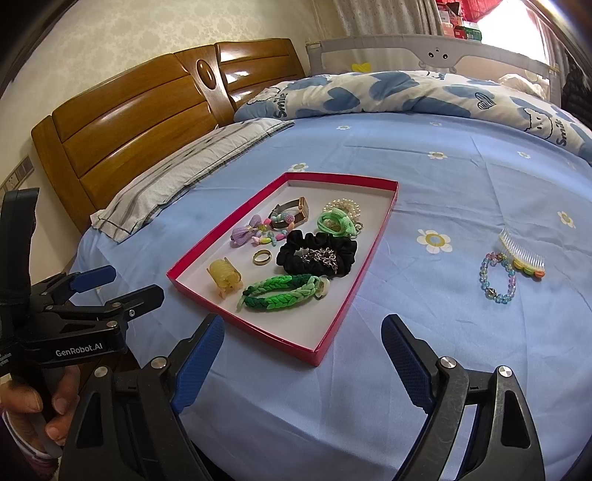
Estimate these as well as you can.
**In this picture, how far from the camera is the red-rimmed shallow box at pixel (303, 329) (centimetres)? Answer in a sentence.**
The depth of the red-rimmed shallow box at pixel (303, 329) is 20 centimetres.

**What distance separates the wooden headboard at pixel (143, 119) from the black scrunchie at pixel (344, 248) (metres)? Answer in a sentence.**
The black scrunchie at pixel (344, 248) lies at a distance from the wooden headboard at pixel (143, 119) of about 0.99 metres.

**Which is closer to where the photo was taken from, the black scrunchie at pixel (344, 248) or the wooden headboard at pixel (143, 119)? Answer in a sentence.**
In the depth comparison of the black scrunchie at pixel (344, 248) and the wooden headboard at pixel (143, 119), the closer one is the black scrunchie.

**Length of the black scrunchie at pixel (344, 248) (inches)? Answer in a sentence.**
The span of the black scrunchie at pixel (344, 248) along its longest direction is 3 inches.

